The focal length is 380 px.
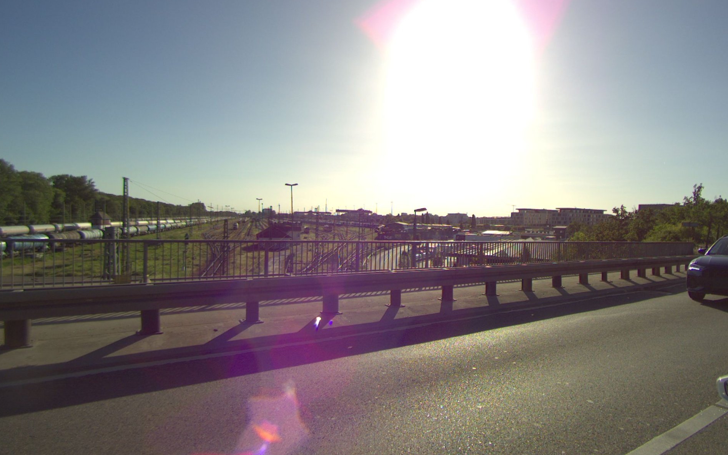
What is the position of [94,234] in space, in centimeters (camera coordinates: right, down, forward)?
(-492, 13, 697)

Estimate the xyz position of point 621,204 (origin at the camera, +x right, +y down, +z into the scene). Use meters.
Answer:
(42.87, -3.68, 62.49)

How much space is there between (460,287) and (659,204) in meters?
83.9

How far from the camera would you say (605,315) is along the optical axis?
683 centimetres

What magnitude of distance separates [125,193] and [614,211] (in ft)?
244

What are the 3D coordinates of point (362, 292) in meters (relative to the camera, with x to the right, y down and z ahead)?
(-0.03, 1.30, 7.88)

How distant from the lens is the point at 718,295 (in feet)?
30.6

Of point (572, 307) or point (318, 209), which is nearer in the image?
point (572, 307)

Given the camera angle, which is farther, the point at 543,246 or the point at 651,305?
the point at 543,246

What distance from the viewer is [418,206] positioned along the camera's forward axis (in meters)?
24.2

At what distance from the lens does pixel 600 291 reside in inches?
378

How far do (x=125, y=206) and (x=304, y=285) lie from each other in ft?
184

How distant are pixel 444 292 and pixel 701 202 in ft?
205

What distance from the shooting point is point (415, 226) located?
79.2ft

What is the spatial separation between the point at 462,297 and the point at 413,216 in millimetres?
16778

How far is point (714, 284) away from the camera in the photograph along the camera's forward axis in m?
9.01

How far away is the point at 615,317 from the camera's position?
6.75 m

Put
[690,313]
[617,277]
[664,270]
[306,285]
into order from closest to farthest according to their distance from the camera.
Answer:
[306,285], [690,313], [617,277], [664,270]

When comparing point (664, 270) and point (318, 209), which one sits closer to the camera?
point (664, 270)

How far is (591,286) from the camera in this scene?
392 inches

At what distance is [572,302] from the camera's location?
7.99 meters

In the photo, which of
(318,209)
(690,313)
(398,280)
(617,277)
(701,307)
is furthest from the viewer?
(318,209)

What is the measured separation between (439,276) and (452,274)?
37 cm
